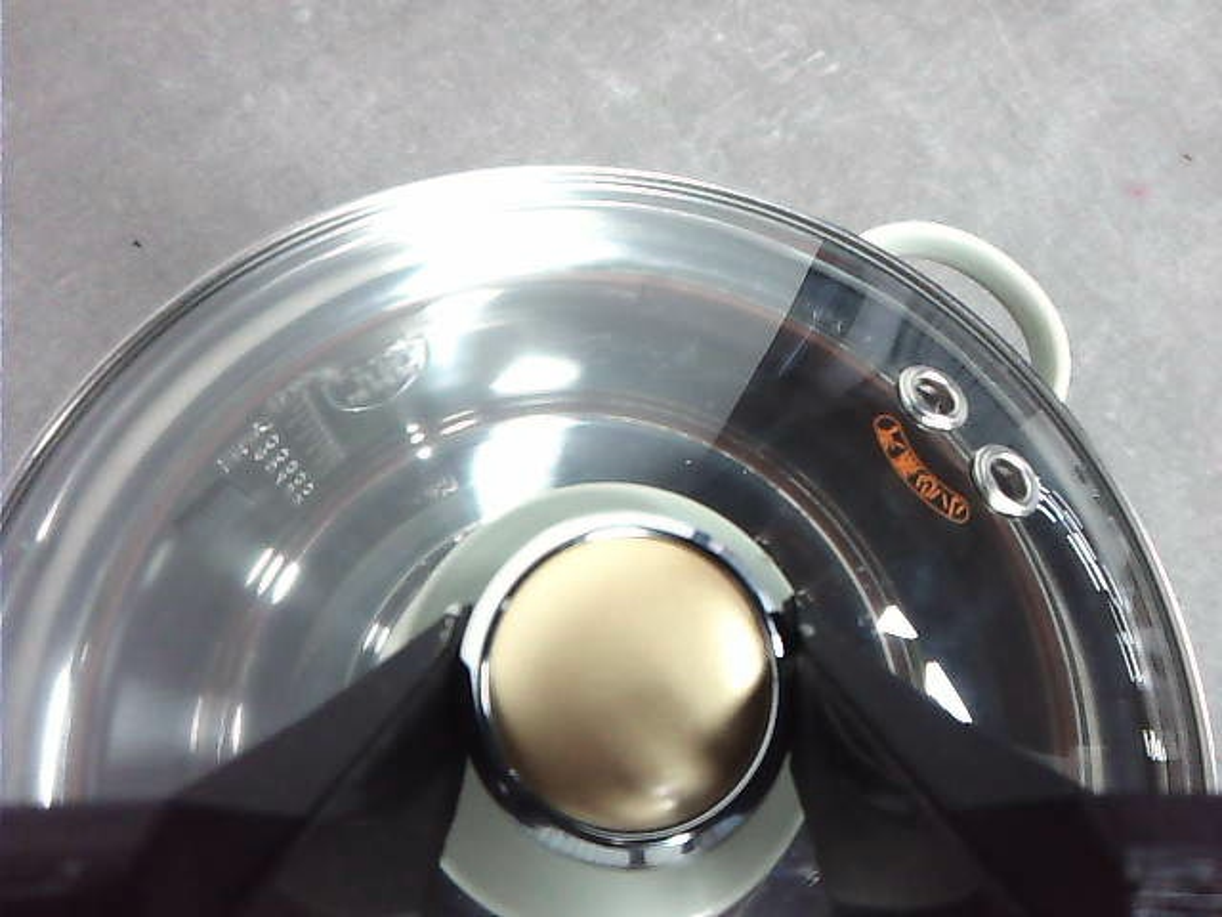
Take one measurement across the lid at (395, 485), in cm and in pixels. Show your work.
Physical size ≈ 21.6 cm
Edges: (14, 490), (1104, 476)
Size in pixels = √((1104 - 14)² + (490 - 476)²) = 1090 px
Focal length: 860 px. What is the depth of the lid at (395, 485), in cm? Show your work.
Distance = focal length · physical size / size in pixels = 860 · 21.6 / 1090 = 17.0 cm
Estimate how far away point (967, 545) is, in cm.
19.6
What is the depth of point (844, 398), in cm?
20.0
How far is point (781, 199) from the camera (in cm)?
38.1
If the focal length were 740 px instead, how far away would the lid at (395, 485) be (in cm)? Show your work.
Distance = focal length · physical size / size in pixels = 740 · 21.6 / 1090 = 14.7 cm
